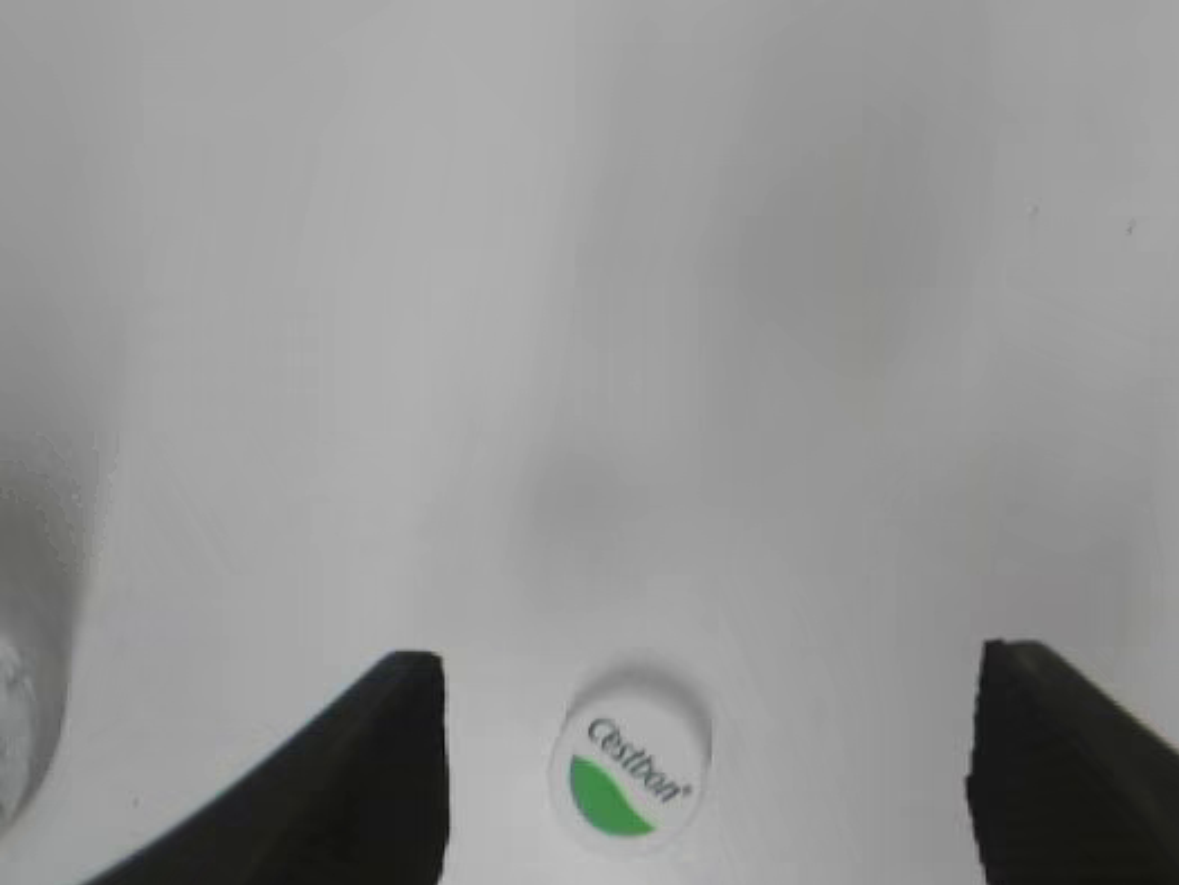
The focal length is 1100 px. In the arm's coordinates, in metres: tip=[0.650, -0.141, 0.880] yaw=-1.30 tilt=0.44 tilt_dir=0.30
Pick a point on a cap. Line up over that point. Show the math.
Cap: at (701, 776)
Where the gripper would land: (710, 631)
Error right in the image ≈ -0.002 m
Error up in the image ≈ -0.029 m
Image right, in the arm's axes = (cos(yaw), sin(yaw)) = (cos(-1.30), sin(-1.30)) = (0.267, -0.964)
Image up, in the arm's axes = (-sin(yaw), cos(yaw)) = (0.964, 0.267)
Move = error right × image right + error up × image up = -0.002 × (0.267, -0.964) + (-0.029) × (0.964, 0.267) = (-0.028, -0.006) m
New position = tip + move = (0.650, -0.141) + (-0.028, -0.006) = (0.622, -0.147) m
Length of the move = √((-0.028)² + (-0.006)²) = 0.029 m
Lined up already (within 0.02 m)? 0.029 ≥ 0.02, so no
